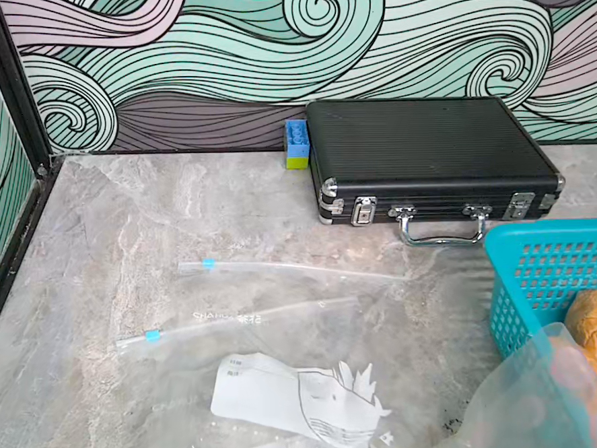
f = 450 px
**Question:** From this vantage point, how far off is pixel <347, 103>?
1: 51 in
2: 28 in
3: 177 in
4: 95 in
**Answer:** 2

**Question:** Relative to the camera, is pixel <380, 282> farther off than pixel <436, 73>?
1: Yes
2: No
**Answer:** 2

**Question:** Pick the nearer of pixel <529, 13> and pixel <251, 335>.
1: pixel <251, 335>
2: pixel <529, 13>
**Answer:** 1

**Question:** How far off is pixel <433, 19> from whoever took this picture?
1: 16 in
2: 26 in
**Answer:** 2

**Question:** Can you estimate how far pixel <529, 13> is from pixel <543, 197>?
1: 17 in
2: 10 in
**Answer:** 2

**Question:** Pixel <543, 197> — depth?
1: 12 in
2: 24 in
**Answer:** 2

